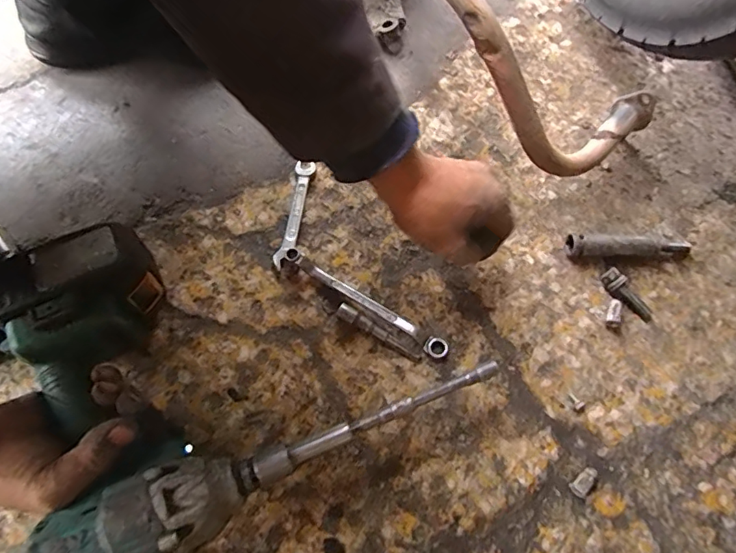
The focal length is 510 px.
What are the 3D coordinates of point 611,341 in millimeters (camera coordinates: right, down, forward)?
(219, 59, 453)

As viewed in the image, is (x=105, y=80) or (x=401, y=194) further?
(x=105, y=80)

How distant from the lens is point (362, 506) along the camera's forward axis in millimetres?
397

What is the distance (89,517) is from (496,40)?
17.10 inches

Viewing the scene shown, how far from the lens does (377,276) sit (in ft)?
1.533

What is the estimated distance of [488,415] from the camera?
42.7cm

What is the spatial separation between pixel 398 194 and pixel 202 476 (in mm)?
228

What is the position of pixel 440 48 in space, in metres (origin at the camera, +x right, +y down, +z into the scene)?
(0.081, -0.256, 0.567)

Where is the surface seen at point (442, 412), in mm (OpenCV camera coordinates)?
(63, 114, 425)

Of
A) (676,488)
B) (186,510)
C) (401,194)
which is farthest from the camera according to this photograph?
(676,488)

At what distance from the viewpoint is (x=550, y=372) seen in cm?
44.2

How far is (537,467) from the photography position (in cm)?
41.4

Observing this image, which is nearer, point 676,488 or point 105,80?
point 676,488

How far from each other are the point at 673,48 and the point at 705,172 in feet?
0.441

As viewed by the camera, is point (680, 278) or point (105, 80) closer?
point (680, 278)

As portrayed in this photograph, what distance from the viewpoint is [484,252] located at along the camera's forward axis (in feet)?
1.394

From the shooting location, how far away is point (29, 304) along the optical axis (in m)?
0.362

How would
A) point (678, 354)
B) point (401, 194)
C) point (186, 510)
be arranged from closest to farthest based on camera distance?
point (186, 510), point (401, 194), point (678, 354)

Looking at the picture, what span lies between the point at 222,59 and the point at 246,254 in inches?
8.10

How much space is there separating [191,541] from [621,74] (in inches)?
24.05

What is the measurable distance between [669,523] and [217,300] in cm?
41.7

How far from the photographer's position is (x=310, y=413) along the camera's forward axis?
1.383 feet

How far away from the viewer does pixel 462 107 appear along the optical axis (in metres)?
0.541
